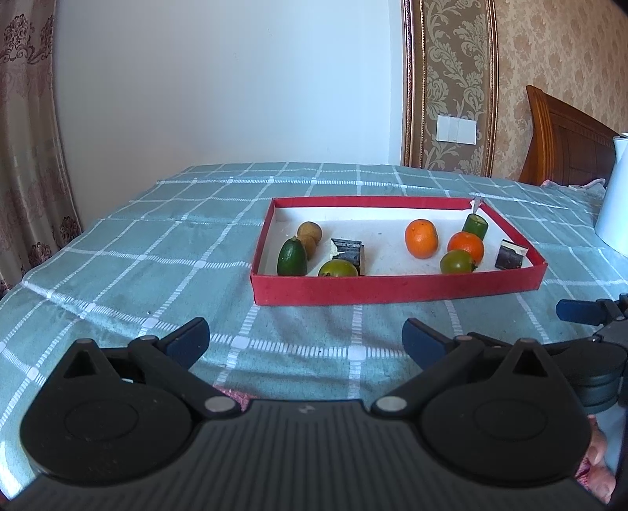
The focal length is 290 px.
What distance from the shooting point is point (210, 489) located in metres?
0.035

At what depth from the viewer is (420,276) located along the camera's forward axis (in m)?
0.234

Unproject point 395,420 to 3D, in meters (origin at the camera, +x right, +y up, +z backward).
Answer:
(0.020, -0.039, -0.055)

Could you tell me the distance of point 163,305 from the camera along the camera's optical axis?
0.842 feet

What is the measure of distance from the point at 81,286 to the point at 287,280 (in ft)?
0.850

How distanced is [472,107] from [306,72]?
590mm

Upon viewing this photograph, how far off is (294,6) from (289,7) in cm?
1.4

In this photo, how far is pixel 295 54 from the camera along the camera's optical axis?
0.776m

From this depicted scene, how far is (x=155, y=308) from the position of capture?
9.88 inches

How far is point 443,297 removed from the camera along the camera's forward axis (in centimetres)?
25.1

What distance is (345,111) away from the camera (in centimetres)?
88.2

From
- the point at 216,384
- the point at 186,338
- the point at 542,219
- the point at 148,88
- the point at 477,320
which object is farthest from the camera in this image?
the point at 148,88

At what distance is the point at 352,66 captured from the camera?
2.657 ft

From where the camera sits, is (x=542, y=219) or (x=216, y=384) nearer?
(x=216, y=384)

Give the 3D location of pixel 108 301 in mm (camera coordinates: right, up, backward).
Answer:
(-208, -56, -256)

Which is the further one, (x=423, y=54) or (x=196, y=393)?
(x=423, y=54)

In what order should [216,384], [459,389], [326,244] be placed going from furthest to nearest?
[326,244], [216,384], [459,389]

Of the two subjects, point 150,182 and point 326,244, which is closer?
point 326,244

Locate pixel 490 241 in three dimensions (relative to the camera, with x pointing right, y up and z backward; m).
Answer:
(0.256, 0.009, -0.348)

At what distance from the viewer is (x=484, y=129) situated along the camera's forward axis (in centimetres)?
86.5

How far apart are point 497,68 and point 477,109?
0.678 ft

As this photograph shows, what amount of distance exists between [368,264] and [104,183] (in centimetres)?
102.4

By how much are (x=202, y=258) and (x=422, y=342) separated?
0.281 meters
